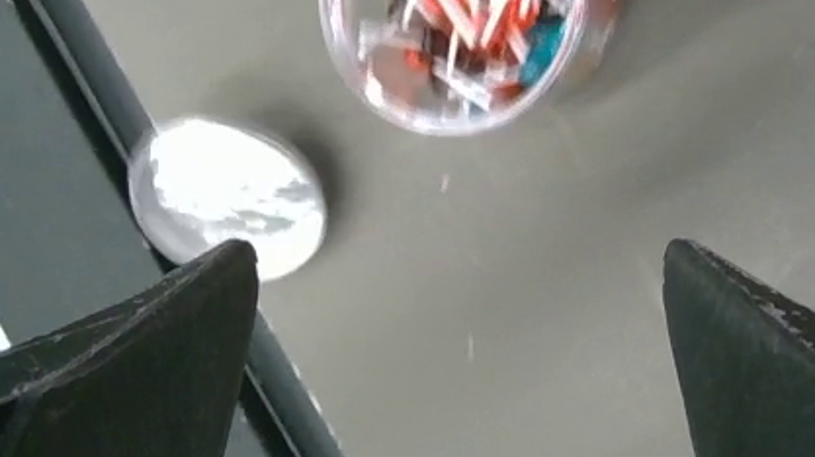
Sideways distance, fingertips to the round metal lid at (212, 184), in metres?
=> left by 0.129 m
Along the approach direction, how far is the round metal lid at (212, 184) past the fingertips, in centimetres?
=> 15.5 cm
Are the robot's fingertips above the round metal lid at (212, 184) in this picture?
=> no
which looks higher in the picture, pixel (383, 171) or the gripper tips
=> pixel (383, 171)
